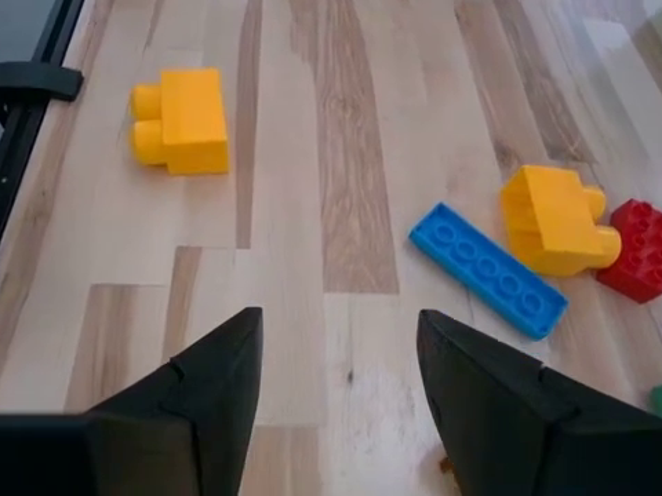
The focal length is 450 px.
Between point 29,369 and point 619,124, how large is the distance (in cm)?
45.7

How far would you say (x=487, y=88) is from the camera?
37.8 centimetres

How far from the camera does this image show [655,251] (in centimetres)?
29.2

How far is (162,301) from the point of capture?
24.3cm

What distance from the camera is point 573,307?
0.947ft

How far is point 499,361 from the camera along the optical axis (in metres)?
0.078

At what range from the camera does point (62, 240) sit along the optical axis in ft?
0.817

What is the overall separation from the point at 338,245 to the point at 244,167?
0.273 ft

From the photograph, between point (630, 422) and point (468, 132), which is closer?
point (630, 422)

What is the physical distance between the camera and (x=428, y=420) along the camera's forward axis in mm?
239

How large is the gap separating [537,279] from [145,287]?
9.06 inches

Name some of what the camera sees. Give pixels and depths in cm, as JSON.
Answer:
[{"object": "yellow block", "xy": [179, 123], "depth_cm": 26.4}]

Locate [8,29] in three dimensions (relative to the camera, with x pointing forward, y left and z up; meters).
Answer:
(1.382, 1.055, 0.717)

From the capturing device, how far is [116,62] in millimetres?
323

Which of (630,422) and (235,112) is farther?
(235,112)

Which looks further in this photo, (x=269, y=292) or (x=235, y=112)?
(x=235, y=112)

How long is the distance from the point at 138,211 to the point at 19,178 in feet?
0.257

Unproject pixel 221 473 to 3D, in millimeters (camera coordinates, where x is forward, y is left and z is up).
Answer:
(71, 18, -37)
